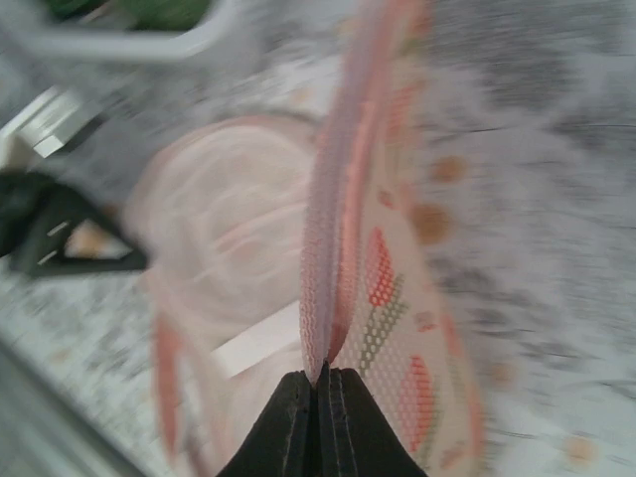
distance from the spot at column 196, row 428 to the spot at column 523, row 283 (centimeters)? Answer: 25.9 centimeters
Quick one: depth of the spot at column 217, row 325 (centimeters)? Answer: 32.6 centimeters
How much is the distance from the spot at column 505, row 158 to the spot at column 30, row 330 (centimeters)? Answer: 43.2 centimeters
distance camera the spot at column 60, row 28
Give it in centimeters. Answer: 40.9 centimeters
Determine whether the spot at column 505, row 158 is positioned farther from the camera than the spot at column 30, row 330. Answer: nope
